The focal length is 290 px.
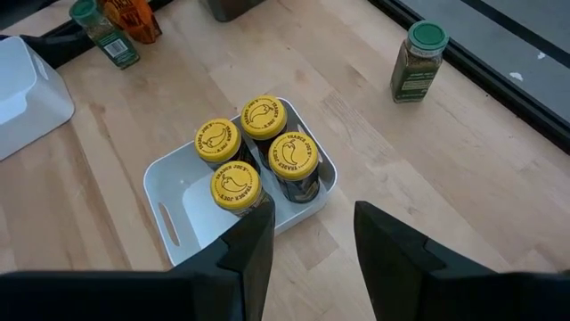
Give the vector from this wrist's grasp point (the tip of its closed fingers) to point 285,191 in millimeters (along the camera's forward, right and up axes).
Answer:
(239, -12, -15)

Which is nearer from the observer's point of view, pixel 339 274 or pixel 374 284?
pixel 374 284

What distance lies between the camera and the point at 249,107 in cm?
31.2

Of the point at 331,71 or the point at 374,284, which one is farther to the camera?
the point at 331,71

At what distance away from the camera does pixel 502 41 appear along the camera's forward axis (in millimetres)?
1397

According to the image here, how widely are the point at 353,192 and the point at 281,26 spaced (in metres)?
0.320

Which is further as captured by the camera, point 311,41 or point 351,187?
point 311,41

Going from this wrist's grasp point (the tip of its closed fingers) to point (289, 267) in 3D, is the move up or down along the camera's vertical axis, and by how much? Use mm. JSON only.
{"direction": "down", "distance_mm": 108}

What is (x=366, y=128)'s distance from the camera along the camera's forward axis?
16.11 inches

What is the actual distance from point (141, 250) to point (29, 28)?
560mm

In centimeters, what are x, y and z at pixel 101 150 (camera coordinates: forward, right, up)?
(45.4, -29.4, 2.0)

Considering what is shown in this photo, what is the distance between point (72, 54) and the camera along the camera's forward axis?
1.767 ft

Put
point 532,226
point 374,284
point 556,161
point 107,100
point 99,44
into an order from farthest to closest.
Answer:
point 107,100 → point 99,44 → point 556,161 → point 532,226 → point 374,284

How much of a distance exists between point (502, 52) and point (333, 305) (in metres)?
1.592

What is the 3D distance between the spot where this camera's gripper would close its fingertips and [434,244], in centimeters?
4.6

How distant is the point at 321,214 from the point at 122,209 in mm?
282

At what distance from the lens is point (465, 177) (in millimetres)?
365

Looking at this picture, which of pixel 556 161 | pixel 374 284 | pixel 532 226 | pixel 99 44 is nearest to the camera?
pixel 374 284

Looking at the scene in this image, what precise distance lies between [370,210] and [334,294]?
10.91 inches

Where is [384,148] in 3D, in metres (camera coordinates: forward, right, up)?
(0.395, 0.133, 0.020)

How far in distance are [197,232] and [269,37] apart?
34.1 cm

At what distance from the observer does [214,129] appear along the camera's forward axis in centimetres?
30.9

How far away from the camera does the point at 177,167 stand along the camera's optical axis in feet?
1.194

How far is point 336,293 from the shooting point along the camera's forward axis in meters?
0.334

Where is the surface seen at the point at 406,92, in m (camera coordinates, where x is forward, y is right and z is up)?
(0.394, 0.164, 0.097)

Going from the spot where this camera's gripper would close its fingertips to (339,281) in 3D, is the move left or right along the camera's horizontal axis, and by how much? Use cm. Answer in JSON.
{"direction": "right", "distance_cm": 5.1}

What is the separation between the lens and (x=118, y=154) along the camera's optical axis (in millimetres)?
447
